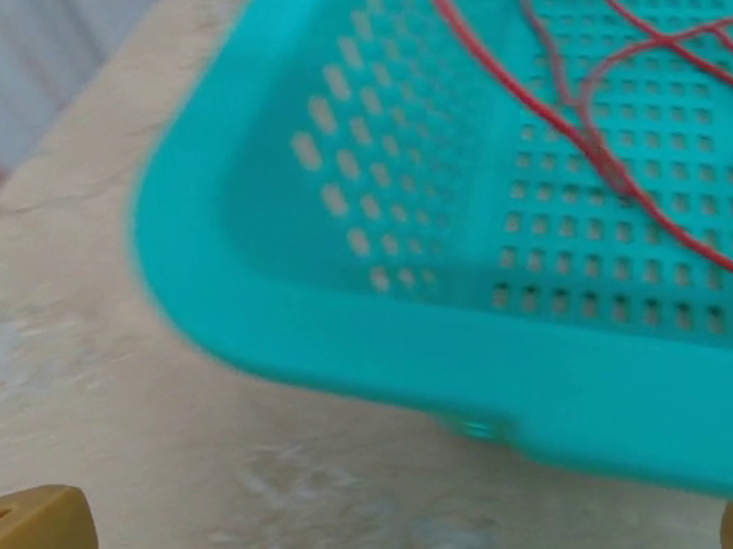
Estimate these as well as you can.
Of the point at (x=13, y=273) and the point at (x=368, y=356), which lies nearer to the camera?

The point at (x=368, y=356) is closer to the camera.

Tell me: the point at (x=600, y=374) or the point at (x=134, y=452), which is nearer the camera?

The point at (x=600, y=374) is nearer the lens.

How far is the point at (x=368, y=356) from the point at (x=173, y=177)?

That's roughly 4.5 centimeters.

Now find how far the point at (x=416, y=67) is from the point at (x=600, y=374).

12.9 centimeters or so.

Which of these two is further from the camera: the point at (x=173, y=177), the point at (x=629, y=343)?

The more distant is the point at (x=173, y=177).

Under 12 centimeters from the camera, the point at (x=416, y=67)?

No

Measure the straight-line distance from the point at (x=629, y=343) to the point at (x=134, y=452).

Just about 16.1 centimeters.

